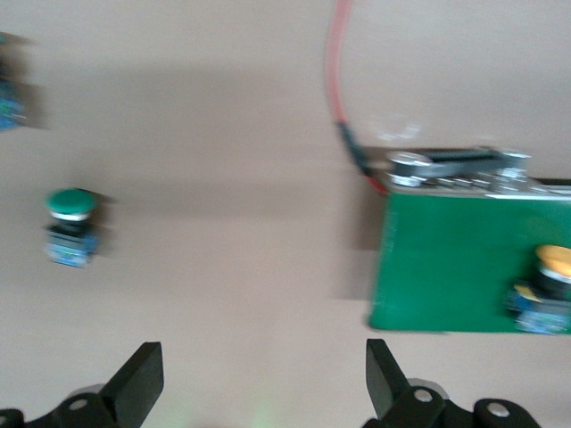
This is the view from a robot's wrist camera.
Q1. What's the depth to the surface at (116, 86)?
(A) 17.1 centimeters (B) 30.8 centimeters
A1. B

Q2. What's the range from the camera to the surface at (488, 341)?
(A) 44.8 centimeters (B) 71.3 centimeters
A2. A

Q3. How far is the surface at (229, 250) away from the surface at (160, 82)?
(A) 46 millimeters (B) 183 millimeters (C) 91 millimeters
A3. B

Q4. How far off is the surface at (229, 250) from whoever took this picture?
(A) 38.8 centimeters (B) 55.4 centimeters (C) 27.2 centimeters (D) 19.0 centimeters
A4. A

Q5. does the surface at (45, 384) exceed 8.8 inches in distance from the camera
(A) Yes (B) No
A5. A

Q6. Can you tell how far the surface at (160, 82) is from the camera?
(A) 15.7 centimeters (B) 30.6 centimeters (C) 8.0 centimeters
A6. B

